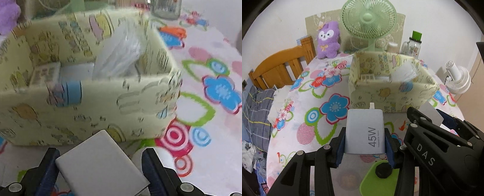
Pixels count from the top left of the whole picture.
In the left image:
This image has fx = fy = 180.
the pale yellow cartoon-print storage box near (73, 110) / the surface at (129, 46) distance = 11 cm
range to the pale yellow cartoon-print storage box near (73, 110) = 15 cm
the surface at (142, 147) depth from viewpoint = 21 cm
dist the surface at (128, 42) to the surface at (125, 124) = 10 cm
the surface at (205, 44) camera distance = 37 cm
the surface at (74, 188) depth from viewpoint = 9 cm
